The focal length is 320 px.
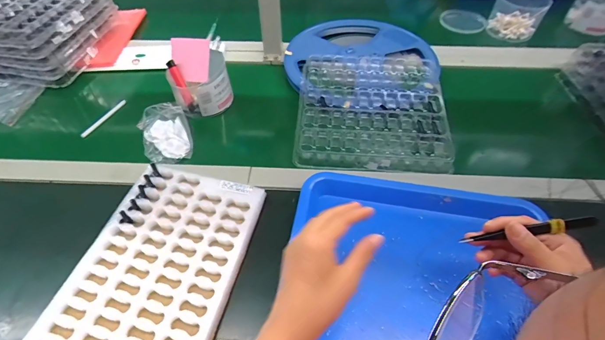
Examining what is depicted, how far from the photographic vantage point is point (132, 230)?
0.43 metres

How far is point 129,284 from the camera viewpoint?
39.4 centimetres

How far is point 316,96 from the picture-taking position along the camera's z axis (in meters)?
0.60

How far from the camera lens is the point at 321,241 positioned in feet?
0.94

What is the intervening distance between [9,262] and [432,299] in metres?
0.56

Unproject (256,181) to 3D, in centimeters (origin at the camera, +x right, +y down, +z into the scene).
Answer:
(-7.3, 1.8, 51.5)

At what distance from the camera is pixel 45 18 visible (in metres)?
0.63

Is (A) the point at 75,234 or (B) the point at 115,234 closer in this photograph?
(B) the point at 115,234

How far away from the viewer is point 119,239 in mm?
428

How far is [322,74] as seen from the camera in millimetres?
636

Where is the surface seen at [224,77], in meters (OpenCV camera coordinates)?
(-0.142, -0.169, 0.588)

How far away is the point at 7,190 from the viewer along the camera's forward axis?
508 mm

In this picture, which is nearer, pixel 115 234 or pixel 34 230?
pixel 115 234

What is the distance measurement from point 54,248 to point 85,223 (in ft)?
0.16

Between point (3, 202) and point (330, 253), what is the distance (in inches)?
20.89

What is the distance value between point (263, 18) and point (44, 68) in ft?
1.43

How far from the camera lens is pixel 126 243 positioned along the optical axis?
1.394 feet

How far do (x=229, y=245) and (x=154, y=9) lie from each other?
874mm

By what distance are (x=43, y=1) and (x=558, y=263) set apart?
3.115ft

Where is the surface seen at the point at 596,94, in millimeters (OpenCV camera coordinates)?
(528, -135, 585)

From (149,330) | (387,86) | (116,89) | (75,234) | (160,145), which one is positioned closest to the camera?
(149,330)

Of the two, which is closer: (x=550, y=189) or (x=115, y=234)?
(x=115, y=234)

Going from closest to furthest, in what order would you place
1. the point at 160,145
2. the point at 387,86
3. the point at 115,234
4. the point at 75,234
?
the point at 115,234
the point at 75,234
the point at 160,145
the point at 387,86
